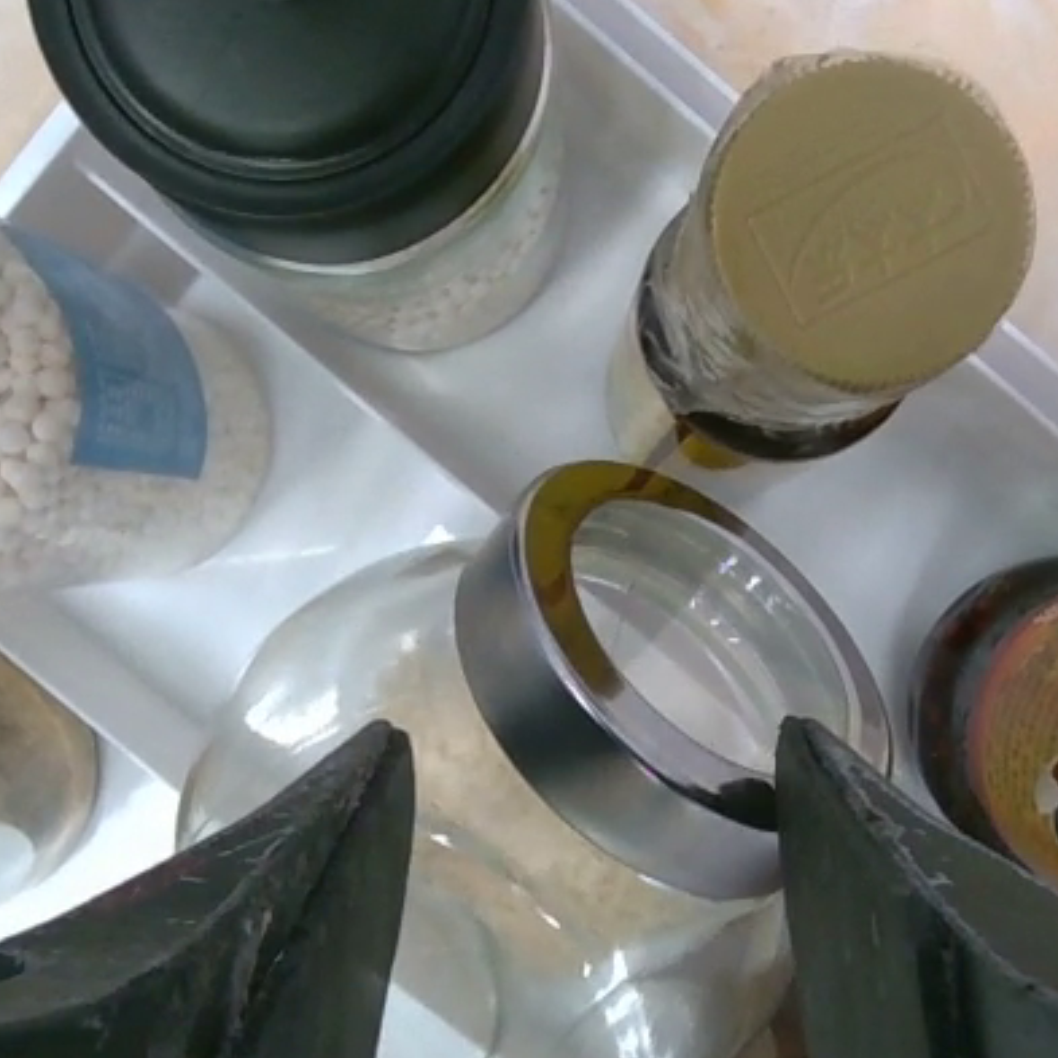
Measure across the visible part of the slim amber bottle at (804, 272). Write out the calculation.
Real size ≈ 2.7 cm
Opposite edges: (689, 204), (956, 361)
Size in the image = √((956 − 689)² + (361 − 204)²) = 310 px
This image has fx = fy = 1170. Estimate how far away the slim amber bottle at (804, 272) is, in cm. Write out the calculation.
Distance = focal length × real size / size in the image = 1170 × 2.7 / 310 = 10.2 cm
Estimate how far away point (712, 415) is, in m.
0.141
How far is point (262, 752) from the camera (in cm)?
16.6
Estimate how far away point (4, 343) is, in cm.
14.5
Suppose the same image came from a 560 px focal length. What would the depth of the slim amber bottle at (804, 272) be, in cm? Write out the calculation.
Distance = focal length × real size / size in the image = 560 × 2.7 / 310 = 4.9 cm
